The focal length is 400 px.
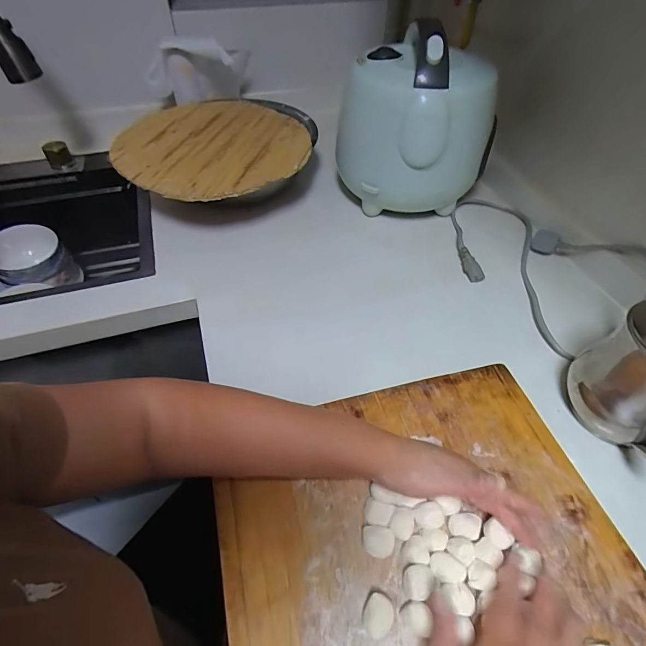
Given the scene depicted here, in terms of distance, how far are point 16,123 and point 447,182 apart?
861 millimetres

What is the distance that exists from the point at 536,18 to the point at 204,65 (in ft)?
2.054

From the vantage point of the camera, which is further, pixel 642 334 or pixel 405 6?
pixel 405 6

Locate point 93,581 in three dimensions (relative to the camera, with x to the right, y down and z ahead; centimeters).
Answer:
(-13.7, 15.5, 23.8)

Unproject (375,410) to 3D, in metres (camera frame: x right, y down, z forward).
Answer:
(0.058, 0.098, 0.443)

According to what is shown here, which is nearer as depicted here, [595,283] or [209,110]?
[595,283]

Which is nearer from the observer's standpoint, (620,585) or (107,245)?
(620,585)

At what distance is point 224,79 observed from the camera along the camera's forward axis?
0.834 m

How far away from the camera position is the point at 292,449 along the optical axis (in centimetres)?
33.7

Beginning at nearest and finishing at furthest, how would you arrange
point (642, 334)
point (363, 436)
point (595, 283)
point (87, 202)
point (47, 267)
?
1. point (363, 436)
2. point (642, 334)
3. point (595, 283)
4. point (47, 267)
5. point (87, 202)

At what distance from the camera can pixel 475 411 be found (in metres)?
0.441

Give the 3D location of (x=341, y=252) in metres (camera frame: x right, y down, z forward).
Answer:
(0.031, -0.117, 0.664)

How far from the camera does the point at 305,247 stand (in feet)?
2.185

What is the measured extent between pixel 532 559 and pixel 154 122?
0.884m

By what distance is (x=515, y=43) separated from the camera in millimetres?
730

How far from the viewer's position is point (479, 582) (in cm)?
32.4

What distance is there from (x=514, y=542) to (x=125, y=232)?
3.103 feet

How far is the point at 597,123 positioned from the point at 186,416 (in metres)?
1.070

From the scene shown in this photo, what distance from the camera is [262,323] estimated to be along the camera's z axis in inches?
25.28

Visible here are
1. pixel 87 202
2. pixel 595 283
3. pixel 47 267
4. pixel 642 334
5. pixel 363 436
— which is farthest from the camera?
pixel 87 202

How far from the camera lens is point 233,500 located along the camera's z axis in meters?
0.376

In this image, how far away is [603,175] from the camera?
97.7 centimetres

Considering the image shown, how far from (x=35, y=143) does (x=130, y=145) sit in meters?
0.341
